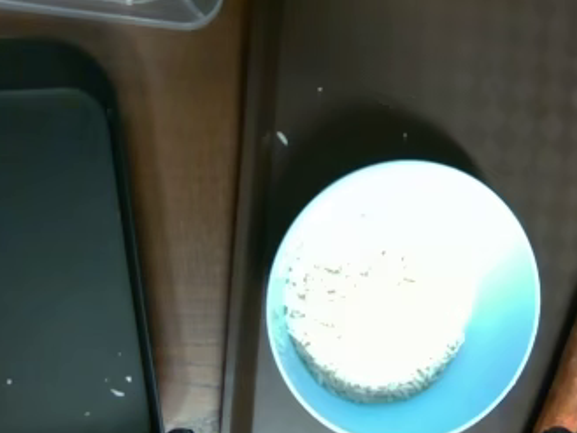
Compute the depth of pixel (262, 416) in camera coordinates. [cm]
Somewhere near 27.0 cm.

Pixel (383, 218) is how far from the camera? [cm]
26.6 cm, roughly.

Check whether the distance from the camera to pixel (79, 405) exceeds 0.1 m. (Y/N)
Y

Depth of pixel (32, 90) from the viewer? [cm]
Roughly 25.9 cm from the viewpoint.

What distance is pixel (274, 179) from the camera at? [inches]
10.7 in from the camera.

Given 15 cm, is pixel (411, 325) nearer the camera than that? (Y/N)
N

